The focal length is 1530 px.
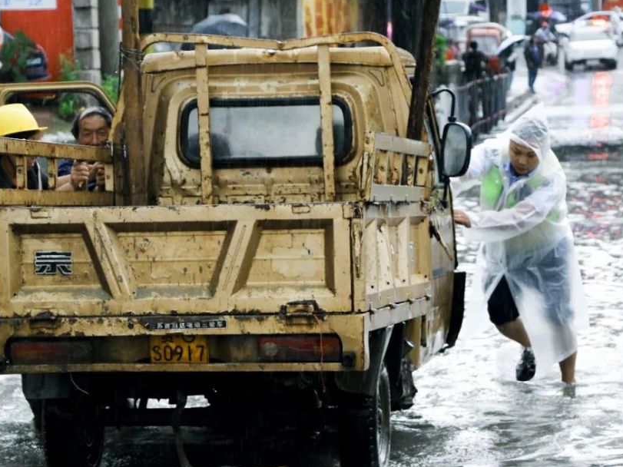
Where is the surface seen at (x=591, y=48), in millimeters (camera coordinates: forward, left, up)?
(54362, -9967, 6595)

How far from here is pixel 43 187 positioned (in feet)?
28.7

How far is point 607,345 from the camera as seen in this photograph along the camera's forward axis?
11.0 meters

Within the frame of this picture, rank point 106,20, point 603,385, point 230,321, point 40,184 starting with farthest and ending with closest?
point 106,20
point 603,385
point 40,184
point 230,321

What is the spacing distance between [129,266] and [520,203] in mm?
3549

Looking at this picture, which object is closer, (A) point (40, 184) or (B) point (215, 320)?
(B) point (215, 320)

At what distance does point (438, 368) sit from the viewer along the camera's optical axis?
34.7 feet

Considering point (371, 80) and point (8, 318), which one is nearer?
point (8, 318)

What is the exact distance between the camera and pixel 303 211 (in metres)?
6.41

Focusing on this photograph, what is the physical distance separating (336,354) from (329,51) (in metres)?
2.42

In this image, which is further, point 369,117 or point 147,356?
point 369,117

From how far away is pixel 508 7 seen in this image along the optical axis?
7085 centimetres

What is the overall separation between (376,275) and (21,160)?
195 cm

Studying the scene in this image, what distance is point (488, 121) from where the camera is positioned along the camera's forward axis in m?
32.0

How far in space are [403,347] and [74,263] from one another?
1.87 meters

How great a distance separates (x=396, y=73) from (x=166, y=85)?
1278mm

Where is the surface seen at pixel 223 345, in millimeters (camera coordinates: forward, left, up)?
(6574, 381, -482)

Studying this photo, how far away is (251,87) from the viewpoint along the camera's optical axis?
8417 mm

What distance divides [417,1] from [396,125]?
27320mm

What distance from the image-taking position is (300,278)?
651 cm

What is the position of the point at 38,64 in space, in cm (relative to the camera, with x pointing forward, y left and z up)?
(2092, 375, 231)

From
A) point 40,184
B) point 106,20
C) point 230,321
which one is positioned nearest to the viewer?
point 230,321

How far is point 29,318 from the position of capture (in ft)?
21.7
